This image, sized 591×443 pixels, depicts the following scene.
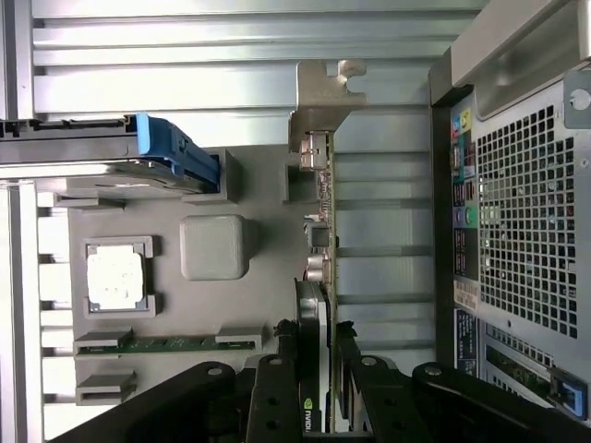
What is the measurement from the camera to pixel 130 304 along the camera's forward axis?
28.9 cm

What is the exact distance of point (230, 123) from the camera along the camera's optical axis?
30.7cm

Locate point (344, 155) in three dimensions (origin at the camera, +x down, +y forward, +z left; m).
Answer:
(-0.060, 0.309, -0.043)

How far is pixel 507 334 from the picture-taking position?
8.83 inches

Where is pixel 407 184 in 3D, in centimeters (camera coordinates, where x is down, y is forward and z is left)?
(-3.5, 30.7, -9.6)

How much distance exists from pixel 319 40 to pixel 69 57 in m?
0.216

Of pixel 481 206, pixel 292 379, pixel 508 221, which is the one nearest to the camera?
pixel 292 379

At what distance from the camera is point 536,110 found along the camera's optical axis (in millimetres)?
186

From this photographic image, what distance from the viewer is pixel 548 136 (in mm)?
179

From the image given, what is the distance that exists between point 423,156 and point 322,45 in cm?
12.7

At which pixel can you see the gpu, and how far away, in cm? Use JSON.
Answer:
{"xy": [326, 231], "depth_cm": 15.4}

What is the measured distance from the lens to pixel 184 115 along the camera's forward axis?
0.308m

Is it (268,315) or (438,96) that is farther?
(268,315)

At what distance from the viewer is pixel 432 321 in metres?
0.306

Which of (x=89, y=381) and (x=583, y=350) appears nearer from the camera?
(x=583, y=350)

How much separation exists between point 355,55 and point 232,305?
9.26 inches

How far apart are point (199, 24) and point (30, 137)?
0.681 ft

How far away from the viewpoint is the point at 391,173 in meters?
0.308
